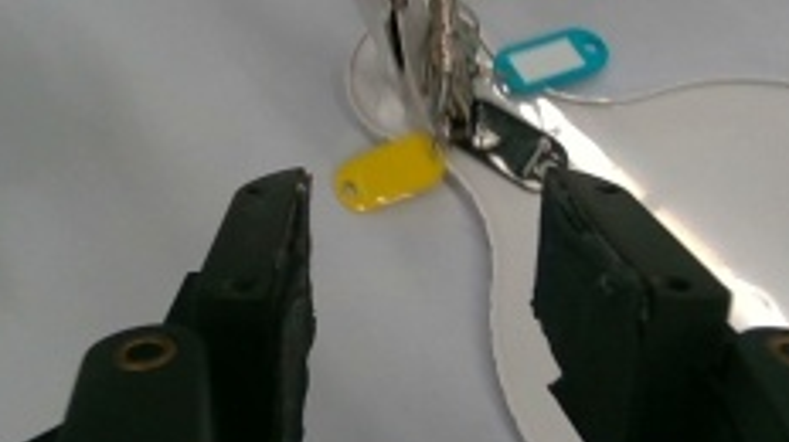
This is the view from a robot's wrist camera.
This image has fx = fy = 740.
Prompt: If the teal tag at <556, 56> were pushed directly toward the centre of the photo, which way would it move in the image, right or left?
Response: left

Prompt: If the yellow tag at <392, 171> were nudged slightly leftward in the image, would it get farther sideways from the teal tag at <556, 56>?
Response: yes

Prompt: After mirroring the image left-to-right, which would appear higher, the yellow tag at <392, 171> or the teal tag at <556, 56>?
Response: the teal tag

